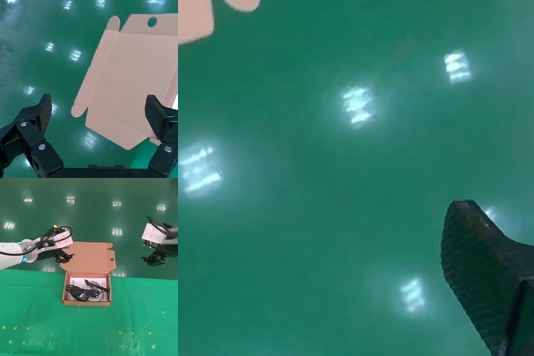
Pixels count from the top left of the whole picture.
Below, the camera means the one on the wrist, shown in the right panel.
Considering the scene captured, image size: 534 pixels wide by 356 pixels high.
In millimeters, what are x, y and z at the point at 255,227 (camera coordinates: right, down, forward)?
(-104, 51, 581)

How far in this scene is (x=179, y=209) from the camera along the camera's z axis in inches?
20.13

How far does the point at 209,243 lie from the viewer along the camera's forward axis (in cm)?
53.7

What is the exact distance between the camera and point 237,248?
56.2 cm

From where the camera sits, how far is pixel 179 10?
0.482 meters

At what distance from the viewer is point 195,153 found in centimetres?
52.7

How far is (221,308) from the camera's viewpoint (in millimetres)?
548

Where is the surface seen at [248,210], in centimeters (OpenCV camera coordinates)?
(-11.0, 3.3, 57.3)

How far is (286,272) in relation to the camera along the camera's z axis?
614 millimetres

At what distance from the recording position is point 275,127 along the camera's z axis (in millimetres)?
606

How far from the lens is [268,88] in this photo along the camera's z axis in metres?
0.602
